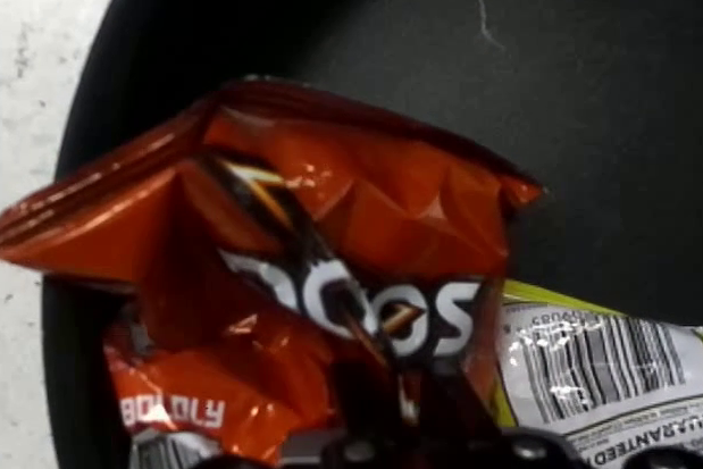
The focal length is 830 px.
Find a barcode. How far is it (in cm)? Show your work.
Pixel: (604, 360)
Opposite edges: (529, 379), (671, 337)
Span in the image = sqrt((671 - 529)**2 + (379 - 337)**2) = 148 px
True span ~ 3.1 cm
Depth = focal length * true span / span in the image = 830 * 3.1 / 148 = 17.4 cm
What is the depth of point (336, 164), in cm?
15.6
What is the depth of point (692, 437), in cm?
16.8
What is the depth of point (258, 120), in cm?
15.6
